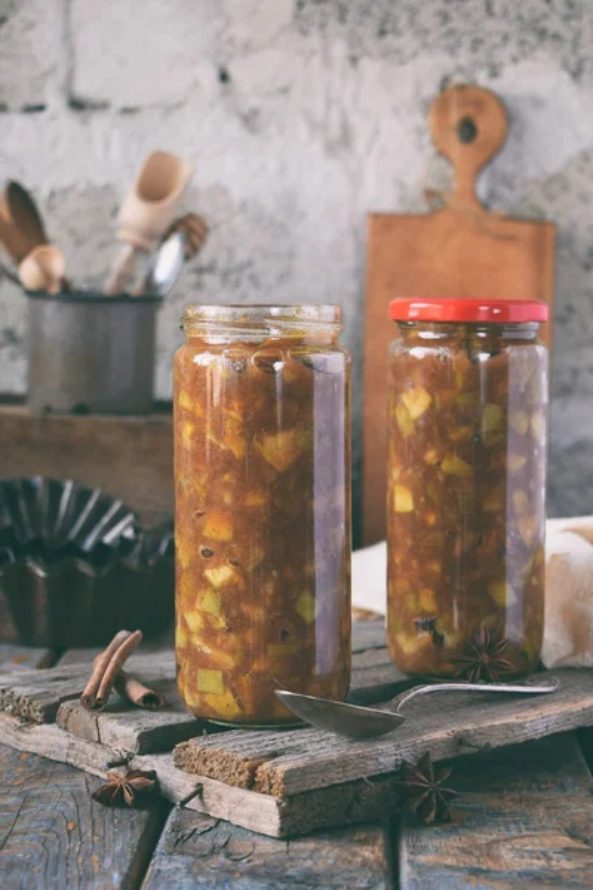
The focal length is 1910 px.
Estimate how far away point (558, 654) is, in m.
0.87
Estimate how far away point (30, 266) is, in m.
1.15
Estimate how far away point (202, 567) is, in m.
0.78
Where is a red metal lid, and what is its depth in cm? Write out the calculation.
Position in the image: (469, 310)
Endpoints: (390, 310), (547, 310)
Span in the image = 547 − 390 = 157 px
True span ≈ 6.6 cm
Distance from the camera = focal length × true span / span in the image = 1910 × 6.6 / 157 = 80.3 cm
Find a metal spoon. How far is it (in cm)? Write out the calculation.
Position in the image: (392, 717)
Endpoints: (288, 708), (558, 684)
Span in the image = √((558 − 288)² + (708 − 684)²) = 271 px
True span ≈ 10.6 cm
Distance from the camera = focal length × true span / span in the image = 1910 × 10.6 / 271 = 74.7 cm
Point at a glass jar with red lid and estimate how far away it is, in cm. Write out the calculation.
Position in the image: (467, 487)
Endpoints: (464, 677), (467, 300)
Span in the image = √((467 − 464)² + (677 − 300)²) = 377 px
True span ≈ 16.2 cm
Distance from the camera = focal length × true span / span in the image = 1910 × 16.2 / 377 = 82.1 cm
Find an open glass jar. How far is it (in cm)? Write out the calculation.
Position in the image: (261, 508)
Endpoints: (258, 724), (264, 306)
Span in the image = √((264 − 258)² + (724 − 306)²) = 418 px
True span ≈ 16.8 cm
Distance from the camera = focal length × true span / span in the image = 1910 × 16.8 / 418 = 76.8 cm
